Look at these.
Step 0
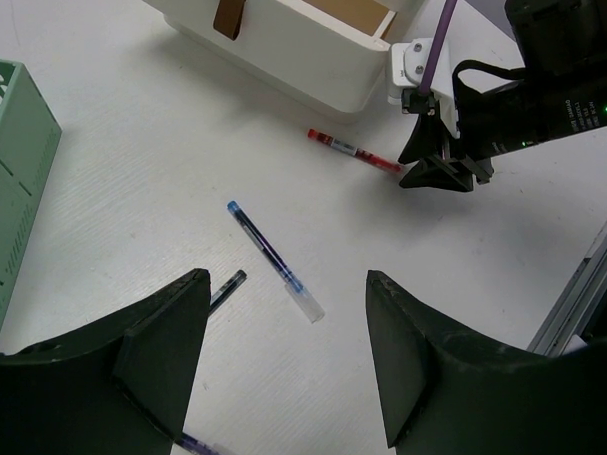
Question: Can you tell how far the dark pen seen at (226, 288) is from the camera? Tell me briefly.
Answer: 35.5 centimeters from the camera.

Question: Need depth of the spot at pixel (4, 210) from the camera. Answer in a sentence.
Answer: It's roughly 30.0 centimeters from the lens.

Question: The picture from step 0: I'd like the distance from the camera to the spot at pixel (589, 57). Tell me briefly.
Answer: Roughly 26.1 centimeters.

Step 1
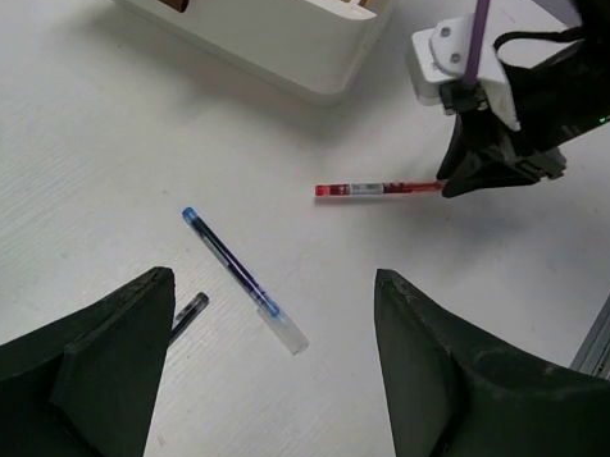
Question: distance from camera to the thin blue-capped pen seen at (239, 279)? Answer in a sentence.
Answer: Its depth is about 39.1 centimeters.

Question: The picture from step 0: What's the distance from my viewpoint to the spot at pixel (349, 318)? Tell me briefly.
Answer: Approximately 37.6 centimeters.

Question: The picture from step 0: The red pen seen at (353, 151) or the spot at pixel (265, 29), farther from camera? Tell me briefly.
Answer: Probably the red pen seen at (353, 151).

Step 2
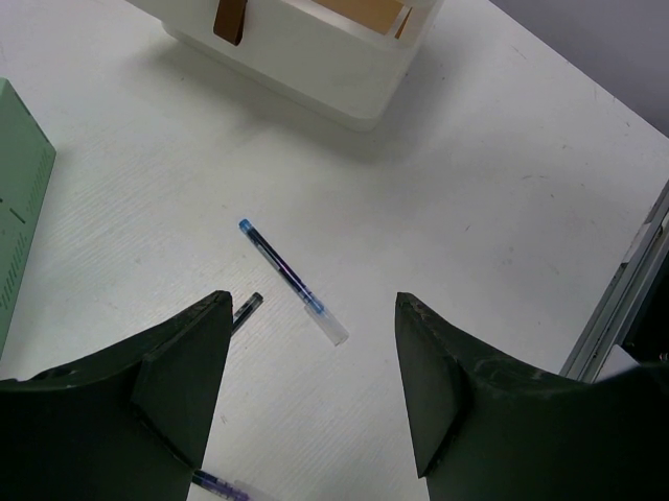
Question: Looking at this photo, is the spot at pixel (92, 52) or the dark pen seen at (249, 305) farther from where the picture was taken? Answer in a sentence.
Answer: The farther one is the spot at pixel (92, 52).

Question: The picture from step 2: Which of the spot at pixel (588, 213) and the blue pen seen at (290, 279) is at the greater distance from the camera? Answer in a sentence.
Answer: The spot at pixel (588, 213) is farther.

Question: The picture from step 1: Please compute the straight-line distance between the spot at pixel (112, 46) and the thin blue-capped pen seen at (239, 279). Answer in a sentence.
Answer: The distance is about 25.1 centimeters.

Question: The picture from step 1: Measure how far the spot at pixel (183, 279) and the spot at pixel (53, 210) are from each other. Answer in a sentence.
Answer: I'd say 11.4 centimeters.

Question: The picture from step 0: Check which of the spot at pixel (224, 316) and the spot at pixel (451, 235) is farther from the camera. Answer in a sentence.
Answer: That's the spot at pixel (451, 235).

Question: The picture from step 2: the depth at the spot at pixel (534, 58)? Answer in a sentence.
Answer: The spot at pixel (534, 58) sits about 56.4 centimeters away.

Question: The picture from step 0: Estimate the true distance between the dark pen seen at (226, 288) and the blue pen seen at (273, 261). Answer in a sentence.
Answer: That's roughly 5.3 centimeters.

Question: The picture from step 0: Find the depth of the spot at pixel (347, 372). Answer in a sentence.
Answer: That's 35.5 centimeters.

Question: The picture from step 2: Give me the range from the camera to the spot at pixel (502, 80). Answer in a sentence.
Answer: It's 53.3 centimeters away.

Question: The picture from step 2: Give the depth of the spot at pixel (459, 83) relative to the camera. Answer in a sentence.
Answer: That's 51.5 centimeters.

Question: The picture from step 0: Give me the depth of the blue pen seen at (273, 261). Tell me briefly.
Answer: Maybe 37.9 centimeters.

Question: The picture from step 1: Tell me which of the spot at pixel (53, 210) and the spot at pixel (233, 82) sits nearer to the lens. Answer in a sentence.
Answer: It looks like the spot at pixel (53, 210) is nearer.

